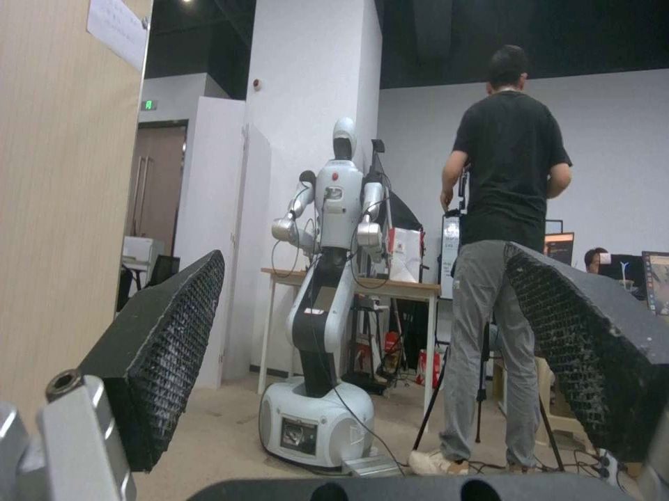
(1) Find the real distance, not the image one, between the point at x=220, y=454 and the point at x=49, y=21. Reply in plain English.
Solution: About 1.46 metres, straight-line.
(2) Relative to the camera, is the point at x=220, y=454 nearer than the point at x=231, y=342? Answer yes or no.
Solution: yes
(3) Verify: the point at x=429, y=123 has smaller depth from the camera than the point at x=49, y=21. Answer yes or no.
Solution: no
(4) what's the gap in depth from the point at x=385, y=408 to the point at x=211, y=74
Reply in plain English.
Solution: 2.57 metres behind.
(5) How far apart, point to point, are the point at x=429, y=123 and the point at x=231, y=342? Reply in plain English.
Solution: My estimate is 3.49 metres.
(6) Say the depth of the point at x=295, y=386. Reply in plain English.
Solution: Roughly 1.61 metres.
